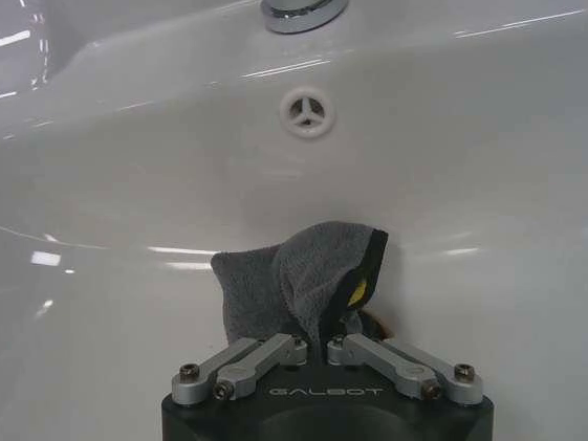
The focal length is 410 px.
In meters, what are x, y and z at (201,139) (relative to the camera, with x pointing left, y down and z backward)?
(0.053, -0.046, -0.235)

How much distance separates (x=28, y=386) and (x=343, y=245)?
235mm

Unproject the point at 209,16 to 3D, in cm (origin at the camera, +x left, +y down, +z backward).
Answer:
(5.6, -13.5, -27.2)

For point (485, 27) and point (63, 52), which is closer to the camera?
point (485, 27)

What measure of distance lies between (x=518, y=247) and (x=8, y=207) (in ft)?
1.00

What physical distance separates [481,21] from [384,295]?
14.9 centimetres

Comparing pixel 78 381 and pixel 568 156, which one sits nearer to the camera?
pixel 568 156

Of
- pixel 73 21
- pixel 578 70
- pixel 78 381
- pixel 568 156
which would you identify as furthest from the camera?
pixel 73 21

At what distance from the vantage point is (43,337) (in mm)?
282

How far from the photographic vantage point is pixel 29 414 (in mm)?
255

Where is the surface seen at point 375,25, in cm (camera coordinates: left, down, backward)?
(-4.2, -10.0, -21.2)

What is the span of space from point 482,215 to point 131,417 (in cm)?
23.7

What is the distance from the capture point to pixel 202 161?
24.3 centimetres

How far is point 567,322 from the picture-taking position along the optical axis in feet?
0.65

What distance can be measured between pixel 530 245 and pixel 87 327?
0.28m

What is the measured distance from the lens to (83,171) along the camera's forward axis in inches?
10.06

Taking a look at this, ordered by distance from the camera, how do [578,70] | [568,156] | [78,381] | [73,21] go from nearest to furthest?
[578,70]
[568,156]
[78,381]
[73,21]

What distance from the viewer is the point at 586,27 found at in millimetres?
177

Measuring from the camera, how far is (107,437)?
0.773 feet

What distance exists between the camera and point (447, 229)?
236 mm

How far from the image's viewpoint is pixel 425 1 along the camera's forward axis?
0.698ft

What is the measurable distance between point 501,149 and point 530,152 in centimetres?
1.5

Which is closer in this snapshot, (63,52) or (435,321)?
(435,321)
